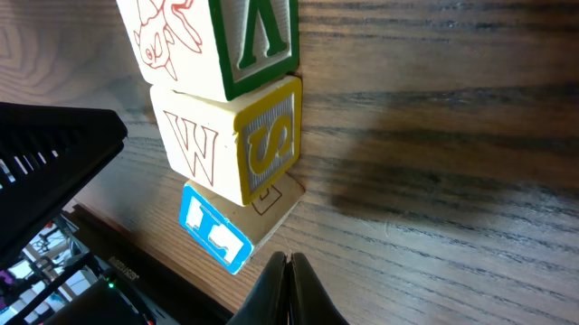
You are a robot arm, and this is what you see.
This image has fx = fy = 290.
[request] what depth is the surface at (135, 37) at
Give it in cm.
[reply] The surface at (135, 37) sits about 7.0 cm away.
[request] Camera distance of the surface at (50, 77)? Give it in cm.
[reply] That's 19.9 cm.
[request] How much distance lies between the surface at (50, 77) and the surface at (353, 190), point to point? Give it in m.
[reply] I'd say 0.222 m.
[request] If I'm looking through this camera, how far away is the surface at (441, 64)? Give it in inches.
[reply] About 2.5 in.
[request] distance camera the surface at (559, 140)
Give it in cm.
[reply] Roughly 5.8 cm from the viewpoint.
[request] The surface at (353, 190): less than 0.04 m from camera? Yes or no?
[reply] no
